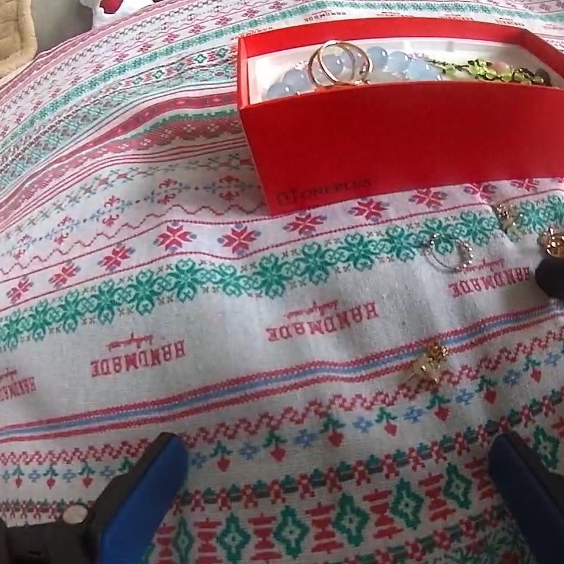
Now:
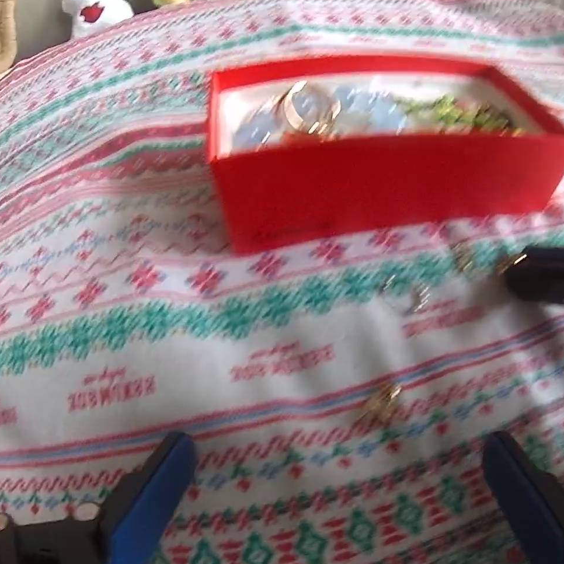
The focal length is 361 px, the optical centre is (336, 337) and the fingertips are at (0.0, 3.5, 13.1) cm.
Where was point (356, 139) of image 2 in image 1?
[394, 85]
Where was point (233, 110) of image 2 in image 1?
[263, 71]
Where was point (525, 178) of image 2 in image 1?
out of view
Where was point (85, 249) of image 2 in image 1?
[112, 214]
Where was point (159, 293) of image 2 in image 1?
[189, 254]
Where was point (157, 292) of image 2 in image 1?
[187, 252]
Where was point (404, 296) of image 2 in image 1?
[449, 254]
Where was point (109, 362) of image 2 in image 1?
[136, 326]
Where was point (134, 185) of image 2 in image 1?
[162, 153]
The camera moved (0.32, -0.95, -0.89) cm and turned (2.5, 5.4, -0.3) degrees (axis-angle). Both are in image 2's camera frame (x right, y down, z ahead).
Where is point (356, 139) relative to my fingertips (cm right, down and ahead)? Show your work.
Same point in image 1: (394, 85)
Lens distortion: too large to triangulate
Depth by eye ≈ 11.8 cm
Right of the camera ≈ 0.7 cm
Down from the camera ≈ -7.3 cm
Offset = (right, down, depth) − fingertips = (0.7, -7.3, 11.8) − (0.0, 3.5, 13.1) = (0.7, -10.8, -1.3) cm
Is that point where the fingertips would close? no
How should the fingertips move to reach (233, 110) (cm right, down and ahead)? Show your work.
Same point in image 1: (263, 71)
Lens distortion: too large to triangulate
Depth by eye ≈ 15.2 cm
Right of the camera ≈ -5.2 cm
Down from the camera ≈ -11.6 cm
Offset = (right, down, depth) − fingertips = (-5.2, -11.6, 15.2) − (0.0, 3.5, 13.1) = (-5.2, -15.1, 2.1) cm
Is that point where the fingertips would close? no
